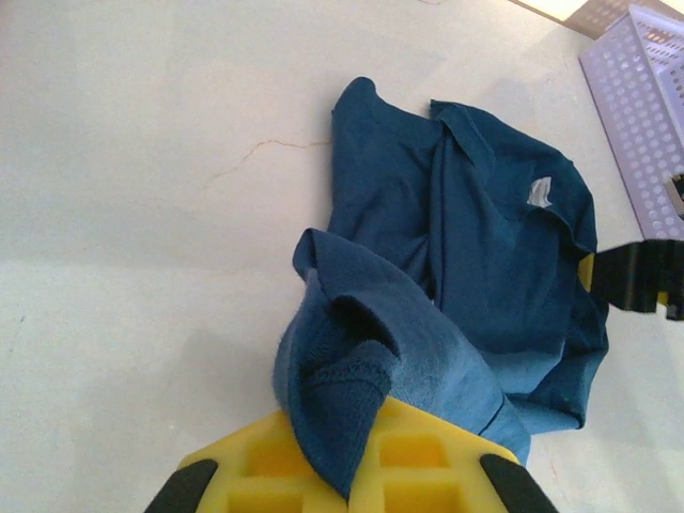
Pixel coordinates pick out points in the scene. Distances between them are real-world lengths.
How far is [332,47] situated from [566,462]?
452 mm

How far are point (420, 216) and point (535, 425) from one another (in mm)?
203

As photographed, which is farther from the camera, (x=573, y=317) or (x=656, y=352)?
(x=656, y=352)

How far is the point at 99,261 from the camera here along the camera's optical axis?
0.859 feet

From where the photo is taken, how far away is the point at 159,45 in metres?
0.321

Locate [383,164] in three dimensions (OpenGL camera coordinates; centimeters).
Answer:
(3.6, 8.2, -37.4)

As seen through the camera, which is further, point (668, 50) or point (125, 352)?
point (668, 50)

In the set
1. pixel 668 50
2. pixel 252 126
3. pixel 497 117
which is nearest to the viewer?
pixel 252 126

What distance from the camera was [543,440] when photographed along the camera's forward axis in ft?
1.260

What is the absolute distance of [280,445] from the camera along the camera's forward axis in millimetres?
72

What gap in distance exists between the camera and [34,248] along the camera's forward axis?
0.815 feet

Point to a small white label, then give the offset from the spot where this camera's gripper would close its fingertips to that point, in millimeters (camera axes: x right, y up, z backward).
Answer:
[540, 192], offset (221, 106, -377)

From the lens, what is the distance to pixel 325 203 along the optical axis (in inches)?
13.79

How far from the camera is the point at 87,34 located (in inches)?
11.71

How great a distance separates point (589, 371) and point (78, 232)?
44.1 centimetres

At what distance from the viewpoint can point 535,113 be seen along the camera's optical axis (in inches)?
20.84

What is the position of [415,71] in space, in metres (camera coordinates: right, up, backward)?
(0.078, 0.198, -0.448)

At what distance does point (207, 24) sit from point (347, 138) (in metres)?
0.151
